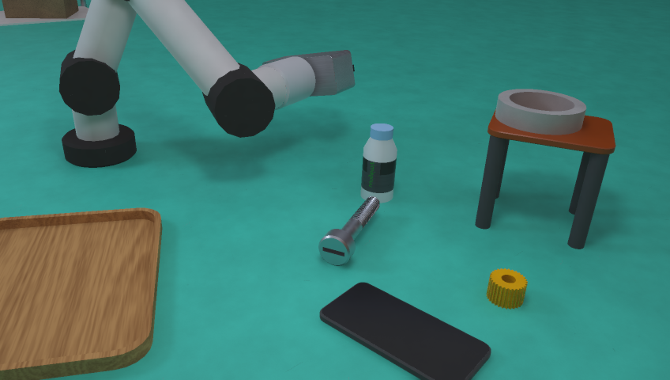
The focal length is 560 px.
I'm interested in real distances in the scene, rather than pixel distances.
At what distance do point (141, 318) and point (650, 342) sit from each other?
1.575 feet

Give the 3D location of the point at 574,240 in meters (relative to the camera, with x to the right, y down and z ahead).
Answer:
(0.287, 0.060, 0.671)

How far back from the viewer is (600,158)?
621 mm

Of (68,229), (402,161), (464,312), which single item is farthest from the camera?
(402,161)

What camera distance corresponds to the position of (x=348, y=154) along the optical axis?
0.907m

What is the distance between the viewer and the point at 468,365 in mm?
482

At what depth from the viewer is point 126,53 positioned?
4.766 feet

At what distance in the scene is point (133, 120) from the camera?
101.1cm

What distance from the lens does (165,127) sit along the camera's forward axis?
3.231 feet

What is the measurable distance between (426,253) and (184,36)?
0.414 metres

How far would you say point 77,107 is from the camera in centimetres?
78.7

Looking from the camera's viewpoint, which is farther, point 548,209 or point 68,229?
point 548,209

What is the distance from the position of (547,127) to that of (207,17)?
1581 mm

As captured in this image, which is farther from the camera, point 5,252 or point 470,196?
point 470,196

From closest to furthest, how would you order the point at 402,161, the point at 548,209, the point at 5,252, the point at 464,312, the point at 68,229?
the point at 464,312
the point at 5,252
the point at 68,229
the point at 548,209
the point at 402,161

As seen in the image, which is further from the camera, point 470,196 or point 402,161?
point 402,161

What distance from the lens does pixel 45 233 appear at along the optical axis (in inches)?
25.84

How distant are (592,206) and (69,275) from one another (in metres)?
0.581

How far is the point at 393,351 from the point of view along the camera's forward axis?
494 millimetres

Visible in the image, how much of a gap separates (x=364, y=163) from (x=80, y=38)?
43.2 cm

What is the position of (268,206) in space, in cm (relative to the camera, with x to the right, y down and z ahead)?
(-8.8, 2.1, 74.2)

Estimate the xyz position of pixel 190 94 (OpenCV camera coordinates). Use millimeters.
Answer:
(-298, -197, 1161)

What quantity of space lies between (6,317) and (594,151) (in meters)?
0.621
